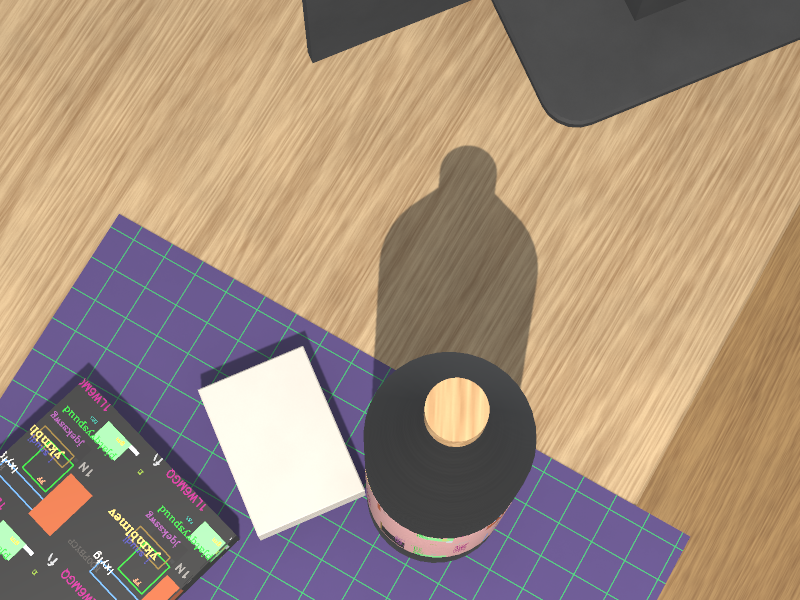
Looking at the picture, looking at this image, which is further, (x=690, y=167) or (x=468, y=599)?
(x=690, y=167)

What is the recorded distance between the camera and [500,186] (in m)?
1.117

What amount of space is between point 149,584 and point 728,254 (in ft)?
1.430

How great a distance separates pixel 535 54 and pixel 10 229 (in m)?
0.373

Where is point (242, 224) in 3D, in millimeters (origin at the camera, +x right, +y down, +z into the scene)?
(-105, -51, 1108)

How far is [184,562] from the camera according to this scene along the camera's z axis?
1.027 m

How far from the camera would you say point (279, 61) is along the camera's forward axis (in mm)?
1137

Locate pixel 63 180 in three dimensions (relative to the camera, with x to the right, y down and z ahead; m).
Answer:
(-0.226, -0.080, 1.114)

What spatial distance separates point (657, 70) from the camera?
1.128 m

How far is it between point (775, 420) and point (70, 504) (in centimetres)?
110.8

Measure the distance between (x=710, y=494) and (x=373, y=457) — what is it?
1.156m

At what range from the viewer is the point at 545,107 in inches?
44.19

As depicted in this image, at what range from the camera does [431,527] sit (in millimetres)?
856

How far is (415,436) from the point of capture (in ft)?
2.605

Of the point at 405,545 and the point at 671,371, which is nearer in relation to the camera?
the point at 405,545

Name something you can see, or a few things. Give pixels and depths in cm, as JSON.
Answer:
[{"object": "box", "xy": [281, 443], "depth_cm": 104.6}]

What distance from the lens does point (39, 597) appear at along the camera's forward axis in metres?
1.021
